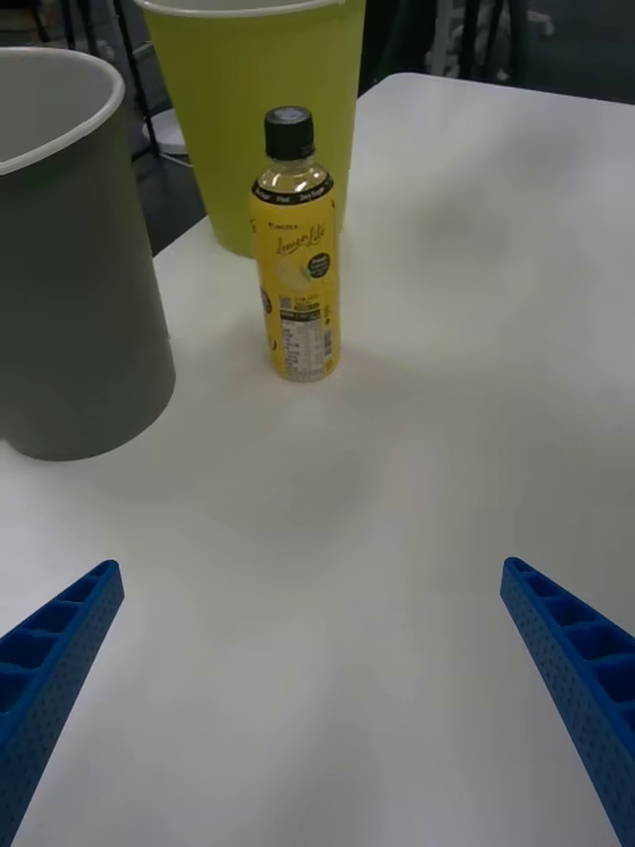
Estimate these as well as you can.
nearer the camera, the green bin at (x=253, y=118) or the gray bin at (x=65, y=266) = the gray bin
